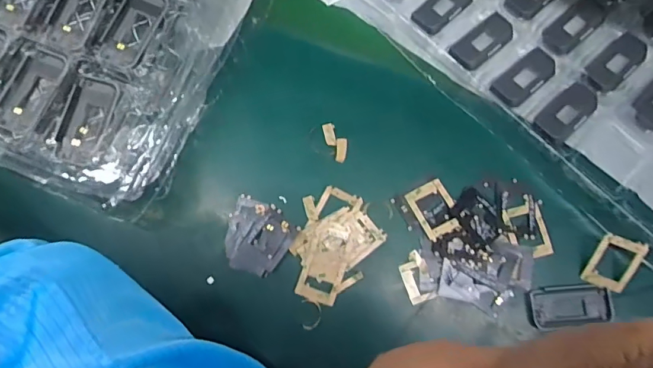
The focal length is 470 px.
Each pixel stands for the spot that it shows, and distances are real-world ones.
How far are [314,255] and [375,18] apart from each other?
0.274 m

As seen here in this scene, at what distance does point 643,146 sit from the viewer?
0.481 m

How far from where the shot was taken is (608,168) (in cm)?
47.5

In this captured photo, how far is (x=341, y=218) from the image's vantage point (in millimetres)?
471

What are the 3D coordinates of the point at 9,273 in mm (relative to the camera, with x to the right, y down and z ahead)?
(-168, 48, 247)

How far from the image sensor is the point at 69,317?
0.246 meters

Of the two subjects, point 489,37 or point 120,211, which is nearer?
point 120,211

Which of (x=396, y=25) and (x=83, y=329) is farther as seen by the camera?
(x=396, y=25)

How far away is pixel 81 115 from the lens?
39.4cm

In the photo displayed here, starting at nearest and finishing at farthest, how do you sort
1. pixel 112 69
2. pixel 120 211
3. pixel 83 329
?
pixel 83 329
pixel 112 69
pixel 120 211

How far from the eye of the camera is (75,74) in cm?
40.1

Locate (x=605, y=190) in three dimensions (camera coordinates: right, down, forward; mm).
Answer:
(275, 7, 459)

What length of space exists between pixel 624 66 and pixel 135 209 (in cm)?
53.0

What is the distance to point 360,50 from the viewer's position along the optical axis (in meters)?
0.507

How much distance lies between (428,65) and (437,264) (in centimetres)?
21.7

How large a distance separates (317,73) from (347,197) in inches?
5.43

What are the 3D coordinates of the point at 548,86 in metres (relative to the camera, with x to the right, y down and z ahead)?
(0.235, -0.103, 0.495)

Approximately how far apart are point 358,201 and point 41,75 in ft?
1.011

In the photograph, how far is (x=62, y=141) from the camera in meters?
0.389

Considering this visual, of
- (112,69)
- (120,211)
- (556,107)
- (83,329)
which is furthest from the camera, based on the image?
(556,107)

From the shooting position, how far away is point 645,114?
481 millimetres

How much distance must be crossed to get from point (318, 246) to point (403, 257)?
8.6cm

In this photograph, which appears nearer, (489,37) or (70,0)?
(70,0)
